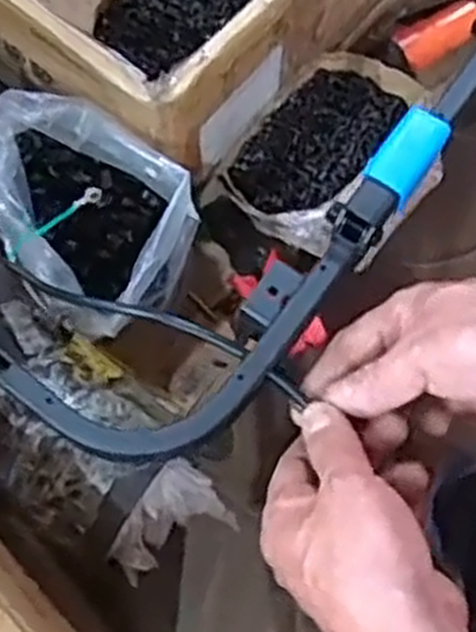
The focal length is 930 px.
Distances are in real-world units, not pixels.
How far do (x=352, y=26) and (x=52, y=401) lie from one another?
49.8cm

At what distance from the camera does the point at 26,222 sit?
635 millimetres

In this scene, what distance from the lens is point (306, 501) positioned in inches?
19.29

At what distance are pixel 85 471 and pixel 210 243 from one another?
33.0cm

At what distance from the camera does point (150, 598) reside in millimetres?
1330

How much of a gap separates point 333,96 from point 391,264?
723 millimetres

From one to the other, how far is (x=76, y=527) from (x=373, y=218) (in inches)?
9.67

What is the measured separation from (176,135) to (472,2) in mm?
360

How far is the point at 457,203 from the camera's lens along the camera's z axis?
1.708 m

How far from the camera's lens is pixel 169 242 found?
0.651 meters

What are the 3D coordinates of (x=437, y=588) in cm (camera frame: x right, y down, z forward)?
(9.0, 12.2, 45.2)

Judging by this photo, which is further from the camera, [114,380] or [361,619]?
[114,380]

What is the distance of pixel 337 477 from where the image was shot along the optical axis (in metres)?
0.473

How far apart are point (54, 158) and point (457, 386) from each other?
1.199 feet

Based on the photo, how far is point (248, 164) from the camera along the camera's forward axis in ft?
2.578

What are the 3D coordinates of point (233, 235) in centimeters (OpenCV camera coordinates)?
(-0.4, -7.1, 82.1)

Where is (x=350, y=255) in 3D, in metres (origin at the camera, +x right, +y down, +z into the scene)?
(0.064, -0.035, 0.537)

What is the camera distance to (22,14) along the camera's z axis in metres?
0.656

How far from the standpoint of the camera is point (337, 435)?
1.669ft
